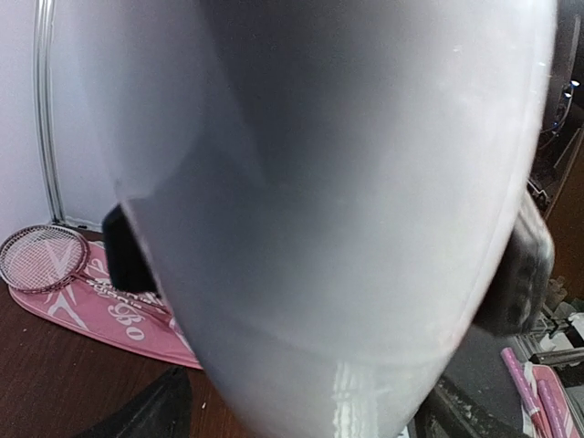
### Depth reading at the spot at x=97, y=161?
Approx. 0.633 m.

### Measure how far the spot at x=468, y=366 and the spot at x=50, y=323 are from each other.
Approx. 0.802 m.

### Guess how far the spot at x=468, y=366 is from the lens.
Approx. 0.514 m.

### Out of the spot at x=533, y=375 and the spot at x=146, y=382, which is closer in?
The spot at x=146, y=382.

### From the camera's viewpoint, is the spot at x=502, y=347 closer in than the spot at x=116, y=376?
No.

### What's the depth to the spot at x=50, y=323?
Approx. 0.410 m.

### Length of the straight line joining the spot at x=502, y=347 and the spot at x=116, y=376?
Approx. 0.773 m.

